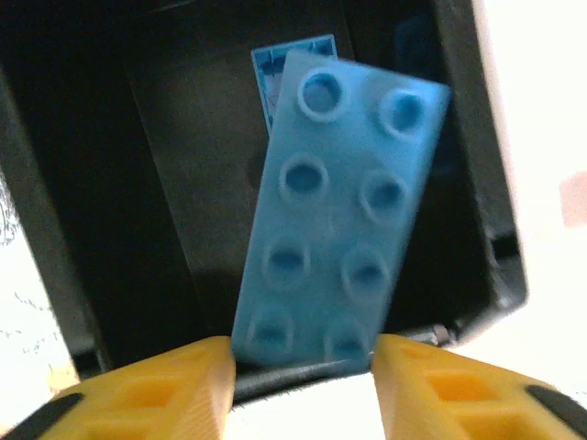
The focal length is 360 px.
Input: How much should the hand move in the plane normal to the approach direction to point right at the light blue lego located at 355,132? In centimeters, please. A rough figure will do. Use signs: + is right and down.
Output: [+1, -6]
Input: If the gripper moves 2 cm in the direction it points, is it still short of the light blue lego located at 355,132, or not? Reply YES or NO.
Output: NO.
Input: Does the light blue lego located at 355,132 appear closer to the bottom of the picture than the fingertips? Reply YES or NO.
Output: NO.
